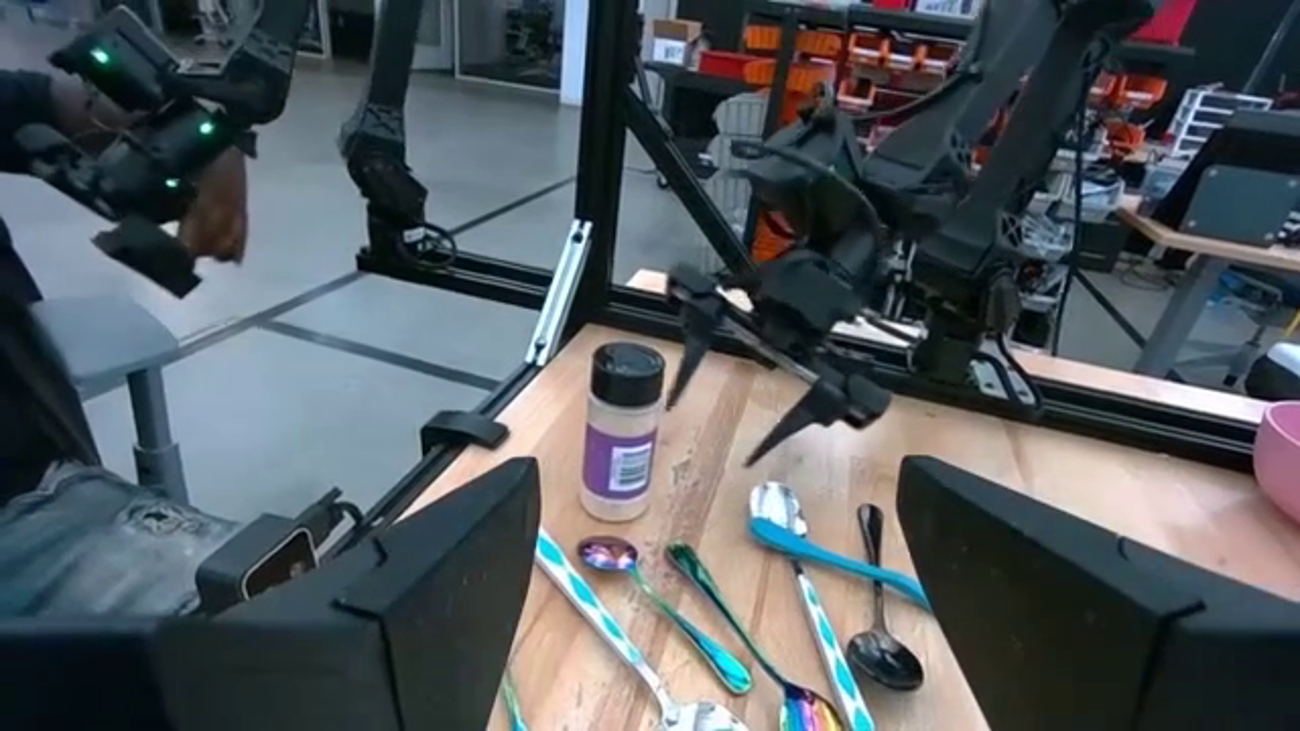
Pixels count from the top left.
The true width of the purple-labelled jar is 4.3 cm.
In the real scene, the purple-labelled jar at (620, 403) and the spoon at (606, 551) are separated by 9.1 cm, point to point.
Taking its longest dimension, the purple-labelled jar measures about 11.8 cm.
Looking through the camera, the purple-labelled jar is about 39.1 cm away.
